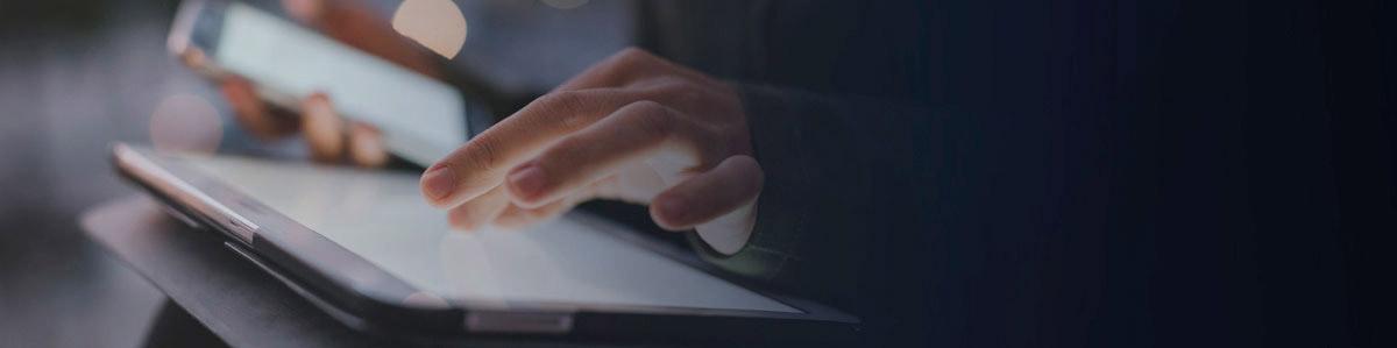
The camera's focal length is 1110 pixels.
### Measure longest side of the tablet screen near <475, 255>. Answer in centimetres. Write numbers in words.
twenty-five centimetres

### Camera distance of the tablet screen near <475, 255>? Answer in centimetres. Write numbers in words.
forty-four centimetres

